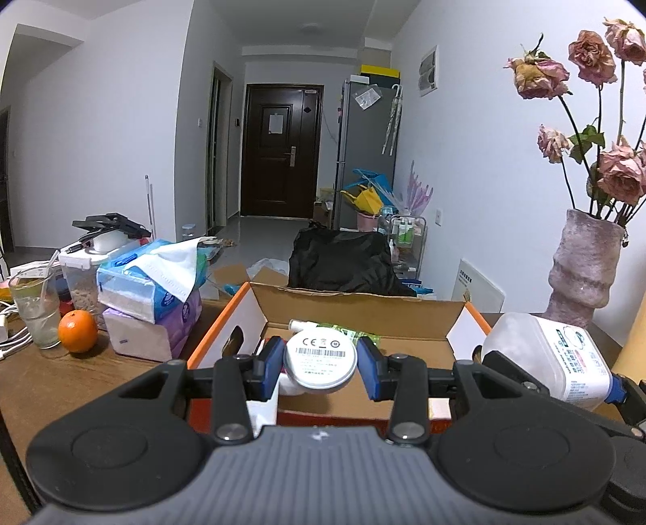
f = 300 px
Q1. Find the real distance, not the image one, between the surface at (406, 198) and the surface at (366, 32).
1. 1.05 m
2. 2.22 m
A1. 2.

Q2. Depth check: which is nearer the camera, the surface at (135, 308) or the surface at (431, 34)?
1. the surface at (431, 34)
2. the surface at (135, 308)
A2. 2.

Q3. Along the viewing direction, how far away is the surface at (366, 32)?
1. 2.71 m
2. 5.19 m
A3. 1.

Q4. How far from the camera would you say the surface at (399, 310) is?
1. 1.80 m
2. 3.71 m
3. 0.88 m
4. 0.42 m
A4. 4.

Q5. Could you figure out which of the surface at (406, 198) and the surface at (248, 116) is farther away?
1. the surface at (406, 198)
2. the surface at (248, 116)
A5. 2.

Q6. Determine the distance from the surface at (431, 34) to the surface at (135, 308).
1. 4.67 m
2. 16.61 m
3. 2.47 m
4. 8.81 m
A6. 3.

